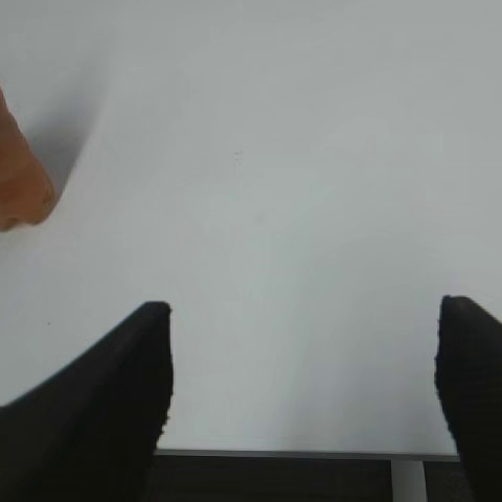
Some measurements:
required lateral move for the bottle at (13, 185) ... Left
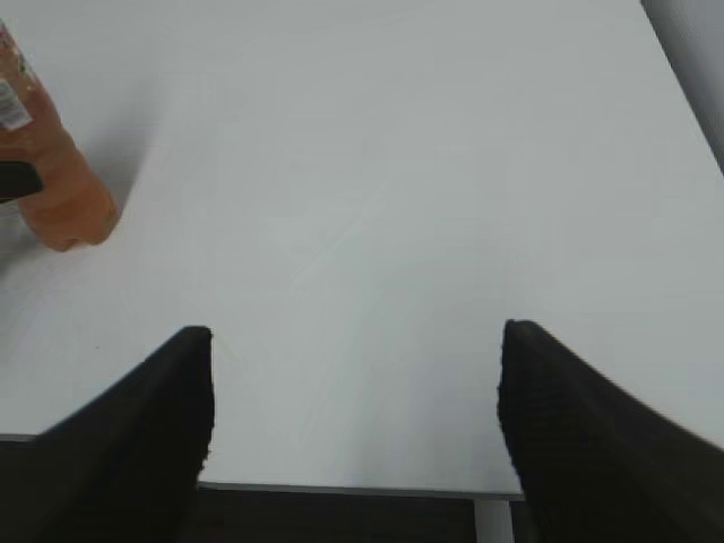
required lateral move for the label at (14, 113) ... Left
